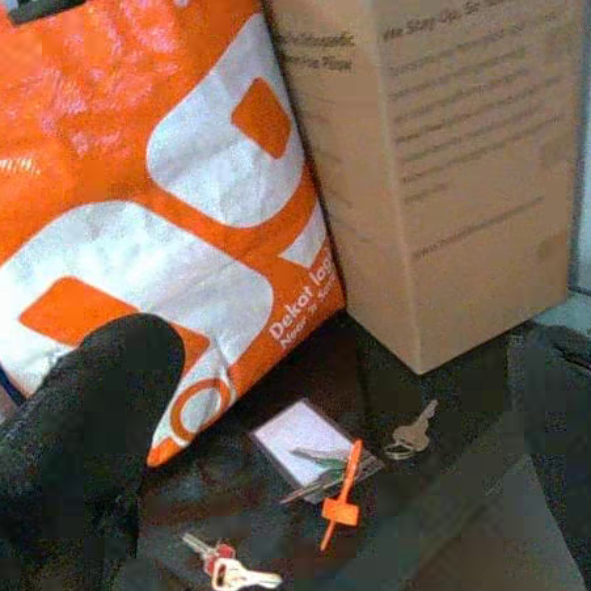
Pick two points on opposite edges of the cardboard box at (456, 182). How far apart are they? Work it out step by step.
Physical size ~ 21.2 cm
Edge pixels: (319, 182), (575, 182)
Apparent size = 575 - 319 = 256 px
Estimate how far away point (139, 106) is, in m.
0.347
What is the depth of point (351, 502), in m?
0.391
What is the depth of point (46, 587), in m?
0.062
